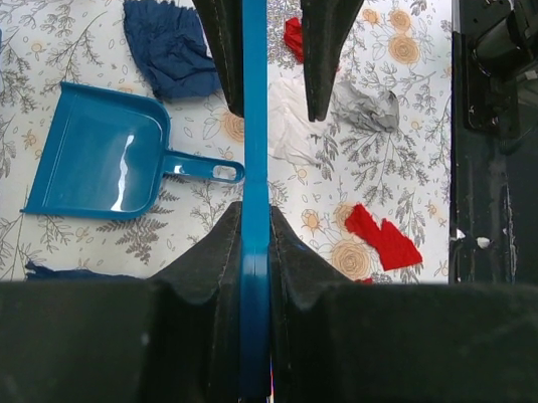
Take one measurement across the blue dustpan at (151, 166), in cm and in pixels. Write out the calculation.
Actual span ≈ 17.7 cm
Opposite edges: (44, 147), (235, 182)
Span in pixels = √((235 - 44)² + (182 - 147)²) = 194 px
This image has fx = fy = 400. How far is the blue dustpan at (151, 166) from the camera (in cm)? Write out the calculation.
Depth = focal length · actual span / span in pixels = 400 · 17.7 / 194 = 36.5 cm
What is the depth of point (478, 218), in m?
0.429
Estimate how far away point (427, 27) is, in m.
0.486
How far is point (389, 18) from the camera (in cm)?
47.8
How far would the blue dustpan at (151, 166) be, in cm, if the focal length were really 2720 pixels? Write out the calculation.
Depth = focal length · actual span / span in pixels = 2720 · 17.7 / 194 = 248.2 cm
